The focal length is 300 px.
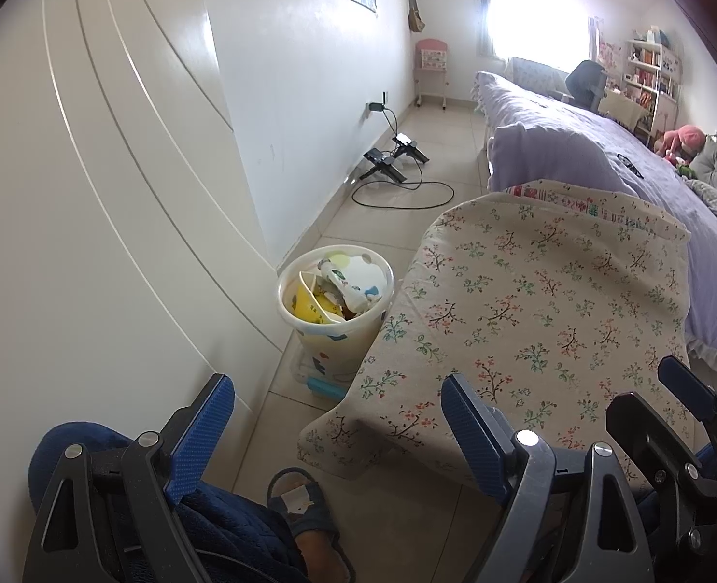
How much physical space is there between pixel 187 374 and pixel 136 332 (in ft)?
0.406

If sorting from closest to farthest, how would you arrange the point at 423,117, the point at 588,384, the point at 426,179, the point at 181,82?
the point at 181,82 < the point at 588,384 < the point at 426,179 < the point at 423,117

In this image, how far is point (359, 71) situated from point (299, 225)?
0.888 metres

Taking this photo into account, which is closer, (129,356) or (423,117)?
(129,356)

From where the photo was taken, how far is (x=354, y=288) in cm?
47.7

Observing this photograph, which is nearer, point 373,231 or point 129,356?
point 129,356

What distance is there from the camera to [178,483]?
0.057m

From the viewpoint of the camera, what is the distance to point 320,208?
1040 mm

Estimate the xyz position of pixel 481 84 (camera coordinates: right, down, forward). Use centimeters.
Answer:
(73.5, -120.3, 131.1)

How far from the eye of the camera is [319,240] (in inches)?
41.93

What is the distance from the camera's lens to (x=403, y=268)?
945 millimetres

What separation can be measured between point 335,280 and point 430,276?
0.155 meters

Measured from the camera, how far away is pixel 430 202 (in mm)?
1224

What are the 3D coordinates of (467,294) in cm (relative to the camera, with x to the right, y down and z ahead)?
(16.2, 0.5, 42.2)

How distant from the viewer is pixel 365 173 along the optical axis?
144.5cm

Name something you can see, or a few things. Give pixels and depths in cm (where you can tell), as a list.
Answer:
- looped cable [420, 182]
- pale round trash bin [336, 305]: 47.0 cm
- white door [83, 213]
- purple cover [614, 150]
- floral-clothed table [517, 319]: 38.5 cm

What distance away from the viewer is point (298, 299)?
48.7 centimetres

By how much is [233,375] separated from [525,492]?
54.4 cm
